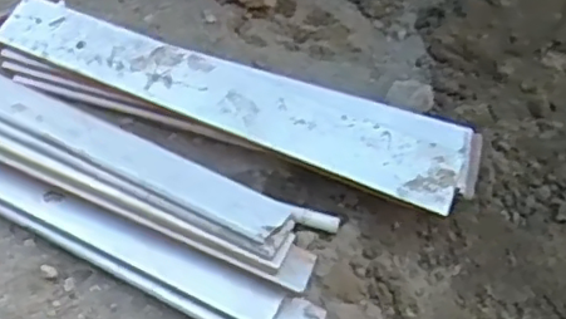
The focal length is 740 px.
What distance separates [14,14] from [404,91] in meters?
0.44

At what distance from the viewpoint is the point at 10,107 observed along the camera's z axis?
2.368ft

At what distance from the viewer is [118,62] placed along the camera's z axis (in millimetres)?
771

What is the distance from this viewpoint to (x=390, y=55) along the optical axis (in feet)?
2.95

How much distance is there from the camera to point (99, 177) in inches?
27.29

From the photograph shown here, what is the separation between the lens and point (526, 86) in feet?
2.94

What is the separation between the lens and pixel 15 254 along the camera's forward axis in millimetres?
698

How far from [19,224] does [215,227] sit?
194 mm

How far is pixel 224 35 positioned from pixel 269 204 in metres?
0.24

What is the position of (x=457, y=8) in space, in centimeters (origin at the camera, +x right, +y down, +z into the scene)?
(21.2, -18.6, 94.9)

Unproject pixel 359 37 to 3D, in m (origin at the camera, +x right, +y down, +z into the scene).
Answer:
(0.089, -0.147, 0.913)

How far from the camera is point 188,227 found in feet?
2.24

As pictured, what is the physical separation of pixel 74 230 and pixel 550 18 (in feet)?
2.13

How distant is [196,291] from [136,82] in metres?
0.23

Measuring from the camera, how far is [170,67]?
77.7cm

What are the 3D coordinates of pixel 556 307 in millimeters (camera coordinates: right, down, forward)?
(265, 145, 764)

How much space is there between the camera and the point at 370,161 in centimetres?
74.5
